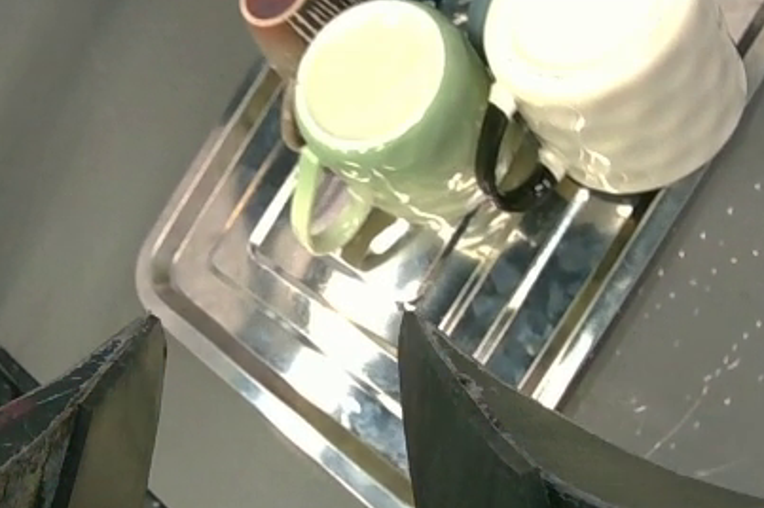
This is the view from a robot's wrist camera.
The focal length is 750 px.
After a horizontal flip of the image, would the cream mug at column 613, row 55 sit on the right side of the pale green mug at column 389, row 82?
Answer: No.
Would the cream mug at column 613, row 55 get closer to the centre if the camera's view shifted left?
Answer: No.
If the camera panned right, would the metal tray at column 524, row 290's distance from the centre of the view grow?
Answer: No.
Is a right pan the correct fix for the metal tray at column 524, row 290 being off-centre?
Answer: Yes.
